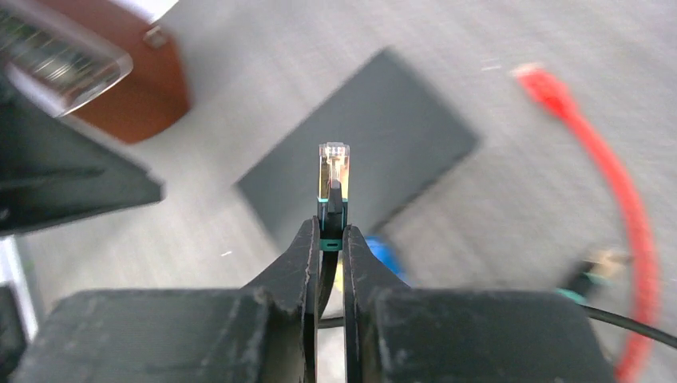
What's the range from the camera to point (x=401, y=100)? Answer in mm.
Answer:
241 millimeters
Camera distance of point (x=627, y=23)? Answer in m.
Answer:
0.23 meters
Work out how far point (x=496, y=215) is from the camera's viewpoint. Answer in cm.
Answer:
23 centimeters
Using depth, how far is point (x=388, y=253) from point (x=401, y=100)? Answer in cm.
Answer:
11 centimeters
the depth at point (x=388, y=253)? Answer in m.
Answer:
0.25 meters
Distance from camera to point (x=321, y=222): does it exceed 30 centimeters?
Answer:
no
